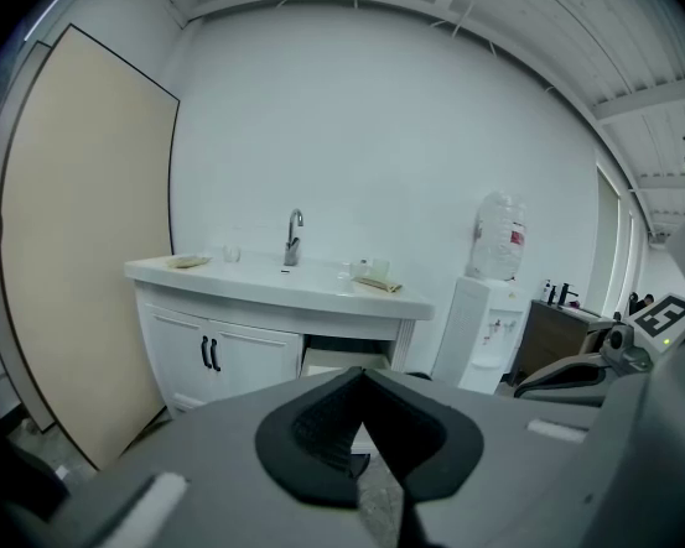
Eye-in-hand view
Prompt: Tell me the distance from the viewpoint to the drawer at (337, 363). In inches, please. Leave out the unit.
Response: 20.6

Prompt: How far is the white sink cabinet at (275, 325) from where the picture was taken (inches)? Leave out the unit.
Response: 19.8

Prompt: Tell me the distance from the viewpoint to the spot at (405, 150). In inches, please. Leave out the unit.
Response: 32.6

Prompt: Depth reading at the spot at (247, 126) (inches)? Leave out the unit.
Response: 32.0

